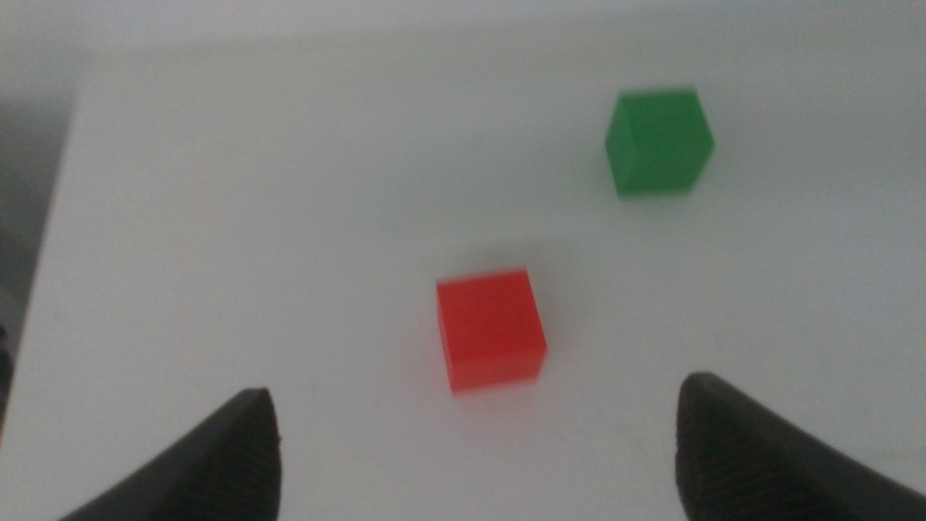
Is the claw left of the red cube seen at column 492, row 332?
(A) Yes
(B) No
(A) Yes
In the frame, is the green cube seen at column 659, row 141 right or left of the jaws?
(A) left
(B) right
(B) right
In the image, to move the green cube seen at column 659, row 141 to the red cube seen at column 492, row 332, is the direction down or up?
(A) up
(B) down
(B) down
